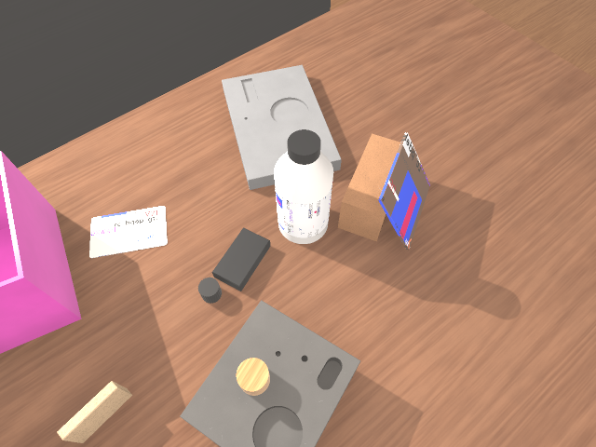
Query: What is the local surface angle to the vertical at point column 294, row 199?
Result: 1°
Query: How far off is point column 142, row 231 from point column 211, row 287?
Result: 4.8 in
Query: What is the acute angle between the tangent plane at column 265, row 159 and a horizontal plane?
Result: 0°
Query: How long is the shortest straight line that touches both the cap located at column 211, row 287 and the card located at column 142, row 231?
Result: 2.8 in
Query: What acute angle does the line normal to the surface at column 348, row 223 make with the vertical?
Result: 90°
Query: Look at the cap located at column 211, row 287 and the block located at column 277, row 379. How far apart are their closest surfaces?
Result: 2.0 in
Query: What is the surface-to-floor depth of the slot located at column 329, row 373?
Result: 0.5 in
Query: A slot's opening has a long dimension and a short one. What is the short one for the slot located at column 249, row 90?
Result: 0.6 in
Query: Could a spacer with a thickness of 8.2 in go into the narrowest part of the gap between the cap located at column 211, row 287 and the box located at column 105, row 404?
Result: no
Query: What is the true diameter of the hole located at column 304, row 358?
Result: 0.2 in
